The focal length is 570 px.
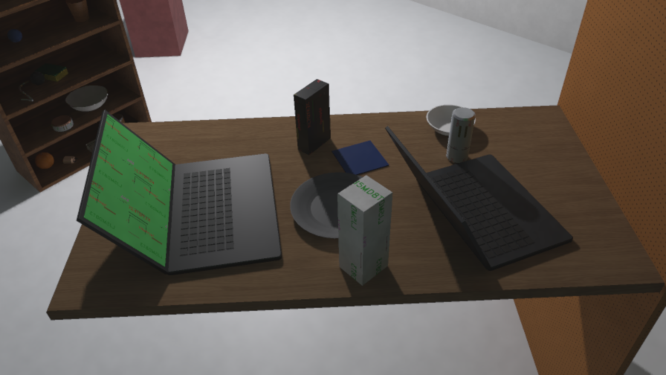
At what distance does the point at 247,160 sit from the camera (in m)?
1.397

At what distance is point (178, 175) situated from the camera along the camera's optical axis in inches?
53.61

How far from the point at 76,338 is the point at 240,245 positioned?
1099 mm

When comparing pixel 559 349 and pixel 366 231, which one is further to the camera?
pixel 559 349

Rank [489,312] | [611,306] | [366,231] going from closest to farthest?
1. [366,231]
2. [611,306]
3. [489,312]

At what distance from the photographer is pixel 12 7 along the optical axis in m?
2.106

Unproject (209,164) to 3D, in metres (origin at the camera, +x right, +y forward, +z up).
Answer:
(-0.303, 1.388, 0.056)

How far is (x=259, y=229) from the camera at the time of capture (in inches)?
48.10

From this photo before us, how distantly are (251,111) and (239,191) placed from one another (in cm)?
168.7

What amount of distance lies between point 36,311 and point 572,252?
1.815 meters

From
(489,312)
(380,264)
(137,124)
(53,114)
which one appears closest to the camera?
(380,264)

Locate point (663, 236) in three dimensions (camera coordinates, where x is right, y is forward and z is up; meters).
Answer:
(0.644, 1.105, -0.096)

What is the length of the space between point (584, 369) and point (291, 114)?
1884 millimetres

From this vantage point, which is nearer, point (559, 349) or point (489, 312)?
point (559, 349)

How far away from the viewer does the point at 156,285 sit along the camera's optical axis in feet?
3.710

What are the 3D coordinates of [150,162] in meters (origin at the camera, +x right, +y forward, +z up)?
(-0.419, 1.302, 0.057)

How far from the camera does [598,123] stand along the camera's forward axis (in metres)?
1.344

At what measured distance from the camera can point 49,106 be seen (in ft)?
8.566

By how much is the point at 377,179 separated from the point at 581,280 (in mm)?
494

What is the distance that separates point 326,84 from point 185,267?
0.541 meters

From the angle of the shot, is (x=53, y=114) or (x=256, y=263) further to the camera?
(x=53, y=114)

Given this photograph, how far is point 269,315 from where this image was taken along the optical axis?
2.000 metres

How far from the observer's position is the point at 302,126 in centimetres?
137.6
